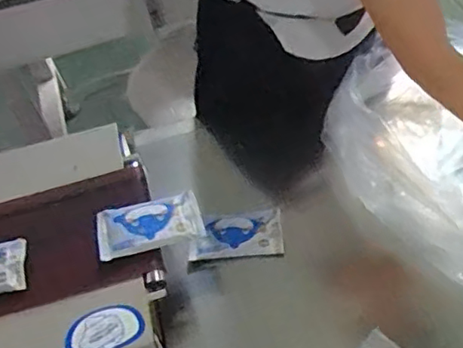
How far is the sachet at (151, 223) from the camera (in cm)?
81.7
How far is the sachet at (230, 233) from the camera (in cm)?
90.4
